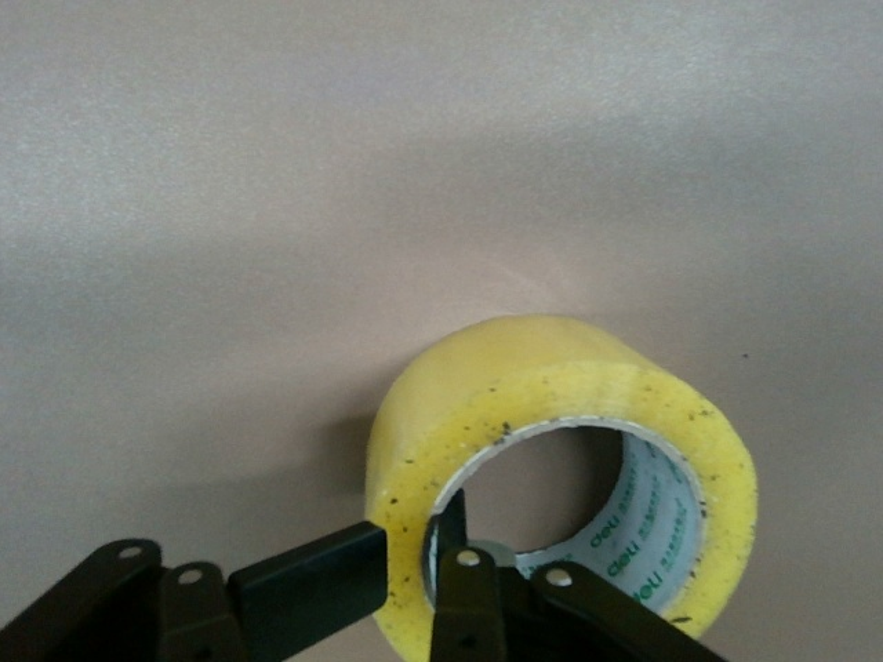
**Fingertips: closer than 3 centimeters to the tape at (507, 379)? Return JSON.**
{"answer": false}

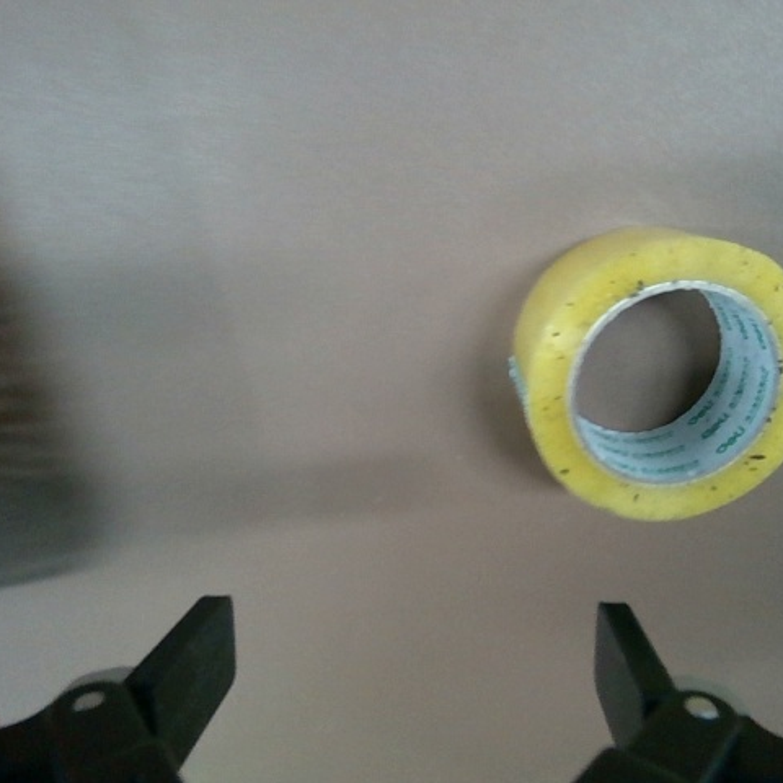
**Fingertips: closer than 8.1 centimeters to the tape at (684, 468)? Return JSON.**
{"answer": false}

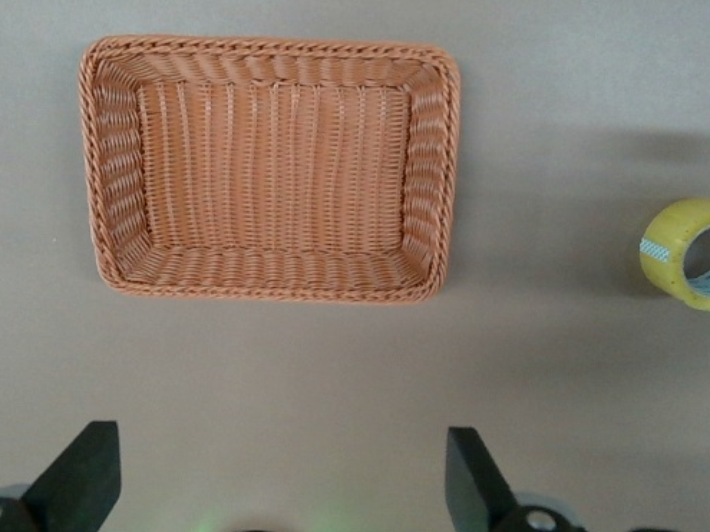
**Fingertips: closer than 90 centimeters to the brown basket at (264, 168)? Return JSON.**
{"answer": true}

